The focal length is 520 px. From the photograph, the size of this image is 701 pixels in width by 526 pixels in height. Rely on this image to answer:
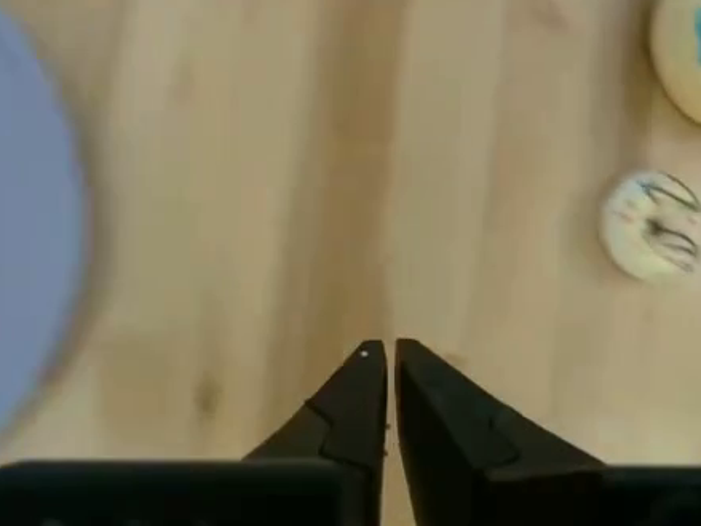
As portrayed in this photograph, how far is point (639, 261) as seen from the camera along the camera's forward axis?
0.717 ft

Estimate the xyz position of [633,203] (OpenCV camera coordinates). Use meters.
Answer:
(0.120, -0.025, 0.221)

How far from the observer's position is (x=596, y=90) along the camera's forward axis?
21.9 centimetres

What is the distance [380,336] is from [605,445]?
104mm

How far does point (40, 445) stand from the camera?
6.17 inches

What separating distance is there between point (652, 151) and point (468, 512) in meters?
0.216

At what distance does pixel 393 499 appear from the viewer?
18.6 centimetres

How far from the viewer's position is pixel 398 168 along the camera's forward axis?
0.634ft

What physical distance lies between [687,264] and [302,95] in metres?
0.175

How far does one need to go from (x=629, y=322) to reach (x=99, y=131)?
21.0 centimetres

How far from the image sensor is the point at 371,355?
0.095 m

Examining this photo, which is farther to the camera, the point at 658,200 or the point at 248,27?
the point at 658,200

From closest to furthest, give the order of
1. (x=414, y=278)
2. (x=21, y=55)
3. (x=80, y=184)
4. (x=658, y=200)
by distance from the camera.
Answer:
(x=21, y=55) → (x=80, y=184) → (x=414, y=278) → (x=658, y=200)

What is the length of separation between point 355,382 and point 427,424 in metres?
0.013

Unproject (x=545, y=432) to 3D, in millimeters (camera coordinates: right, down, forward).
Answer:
(25, 22, 66)

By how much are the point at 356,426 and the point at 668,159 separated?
0.222m

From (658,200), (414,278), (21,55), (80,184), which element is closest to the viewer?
(21,55)

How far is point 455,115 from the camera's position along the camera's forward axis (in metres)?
0.201

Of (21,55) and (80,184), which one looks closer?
(21,55)

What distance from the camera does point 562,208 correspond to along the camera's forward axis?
21.1 cm

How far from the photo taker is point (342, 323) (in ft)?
0.605

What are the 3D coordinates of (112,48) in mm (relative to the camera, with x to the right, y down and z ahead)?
(-78, -70, 169)
